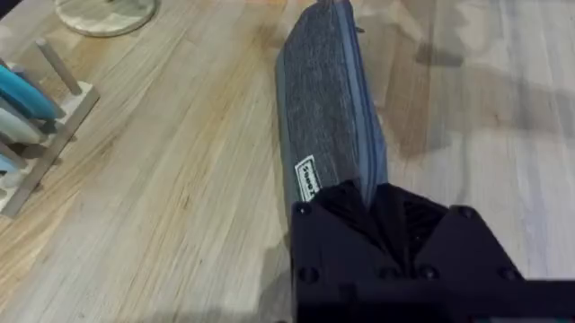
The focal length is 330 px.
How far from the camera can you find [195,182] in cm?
27.6

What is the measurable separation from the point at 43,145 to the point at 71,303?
125 millimetres

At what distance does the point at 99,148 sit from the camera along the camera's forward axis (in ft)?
0.923

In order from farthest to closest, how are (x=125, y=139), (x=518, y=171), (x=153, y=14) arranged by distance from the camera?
(x=153, y=14) → (x=518, y=171) → (x=125, y=139)

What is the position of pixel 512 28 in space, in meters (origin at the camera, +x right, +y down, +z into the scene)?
(0.296, -0.178, 0.425)

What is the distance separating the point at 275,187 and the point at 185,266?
0.094 meters

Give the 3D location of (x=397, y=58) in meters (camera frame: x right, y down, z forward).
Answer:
(0.129, -0.121, 0.374)

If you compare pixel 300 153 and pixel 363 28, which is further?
pixel 363 28

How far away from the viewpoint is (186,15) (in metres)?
0.371

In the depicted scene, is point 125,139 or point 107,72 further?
point 107,72

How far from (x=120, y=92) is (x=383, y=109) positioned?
0.258 metres

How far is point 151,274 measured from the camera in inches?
9.38

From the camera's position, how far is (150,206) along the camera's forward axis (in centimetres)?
26.2

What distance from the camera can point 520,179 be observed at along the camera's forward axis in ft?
1.025

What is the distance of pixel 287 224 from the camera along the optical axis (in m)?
0.267

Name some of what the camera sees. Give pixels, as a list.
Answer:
- bag [328, 126]

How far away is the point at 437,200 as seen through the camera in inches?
11.52

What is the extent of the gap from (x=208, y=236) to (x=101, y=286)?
8.0 centimetres
